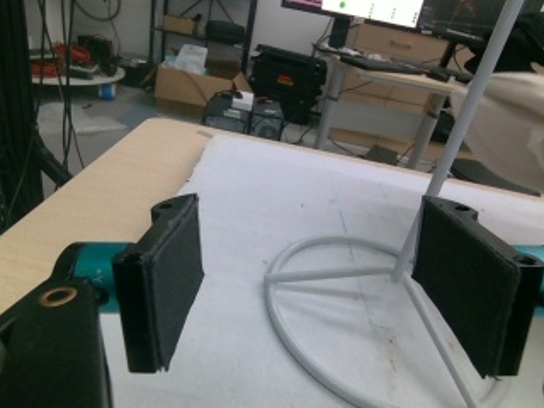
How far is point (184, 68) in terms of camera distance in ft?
8.149

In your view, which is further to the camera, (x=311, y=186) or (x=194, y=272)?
(x=311, y=186)

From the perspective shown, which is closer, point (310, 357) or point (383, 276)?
point (310, 357)

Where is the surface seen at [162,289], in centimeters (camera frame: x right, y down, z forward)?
(-2.2, 1.7, 7.5)

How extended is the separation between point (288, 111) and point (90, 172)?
8.369ft

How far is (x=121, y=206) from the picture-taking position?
295mm

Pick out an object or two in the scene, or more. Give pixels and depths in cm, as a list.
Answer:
- rack (364, 298): 22.3 cm

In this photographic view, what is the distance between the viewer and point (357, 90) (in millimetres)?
2597

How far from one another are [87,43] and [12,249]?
303.1 cm

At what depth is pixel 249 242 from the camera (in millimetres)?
252

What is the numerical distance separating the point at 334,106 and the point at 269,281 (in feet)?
5.717

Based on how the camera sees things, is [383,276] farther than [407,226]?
No

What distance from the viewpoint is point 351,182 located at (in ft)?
1.239

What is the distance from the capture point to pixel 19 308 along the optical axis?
0.201ft

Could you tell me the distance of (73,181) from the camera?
0.315 meters

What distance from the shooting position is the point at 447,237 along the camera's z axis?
91 mm

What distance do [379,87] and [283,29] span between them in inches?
40.32

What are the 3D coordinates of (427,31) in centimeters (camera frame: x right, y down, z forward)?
(73.6, -81.7, 173.1)
